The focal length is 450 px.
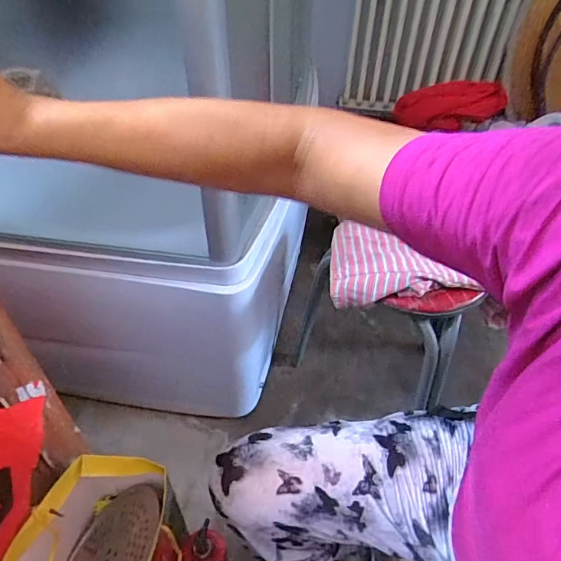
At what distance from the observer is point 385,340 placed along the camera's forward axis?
1.184 meters

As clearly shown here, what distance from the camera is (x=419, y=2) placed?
151.0 cm

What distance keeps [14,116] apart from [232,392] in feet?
2.512

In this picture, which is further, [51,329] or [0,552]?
[51,329]

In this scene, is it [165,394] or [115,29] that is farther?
[115,29]

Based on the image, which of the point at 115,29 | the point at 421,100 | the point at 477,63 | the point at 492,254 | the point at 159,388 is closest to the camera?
the point at 492,254

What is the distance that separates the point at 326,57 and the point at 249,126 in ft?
4.874

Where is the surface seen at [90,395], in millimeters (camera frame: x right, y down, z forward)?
(-438, 265, 1039)

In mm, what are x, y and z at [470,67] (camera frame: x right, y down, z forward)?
(692, -779, 1647)

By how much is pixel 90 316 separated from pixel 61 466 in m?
0.284

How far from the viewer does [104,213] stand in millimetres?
820

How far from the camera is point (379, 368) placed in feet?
3.755

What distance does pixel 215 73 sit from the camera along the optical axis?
57.33 inches

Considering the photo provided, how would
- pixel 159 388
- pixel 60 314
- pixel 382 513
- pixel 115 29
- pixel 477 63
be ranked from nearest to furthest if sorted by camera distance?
pixel 382 513 < pixel 60 314 < pixel 159 388 < pixel 115 29 < pixel 477 63

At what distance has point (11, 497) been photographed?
577mm

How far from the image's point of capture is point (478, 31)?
1537mm

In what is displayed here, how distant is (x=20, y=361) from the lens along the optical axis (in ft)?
1.855

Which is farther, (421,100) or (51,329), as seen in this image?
(421,100)

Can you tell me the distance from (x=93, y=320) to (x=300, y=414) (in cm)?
51.2

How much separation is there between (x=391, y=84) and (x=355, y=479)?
1657mm

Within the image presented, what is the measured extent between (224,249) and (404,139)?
519 mm

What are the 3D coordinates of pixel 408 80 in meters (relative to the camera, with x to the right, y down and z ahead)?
(0.498, -0.778, 1.760)

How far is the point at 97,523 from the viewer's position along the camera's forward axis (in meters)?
0.717
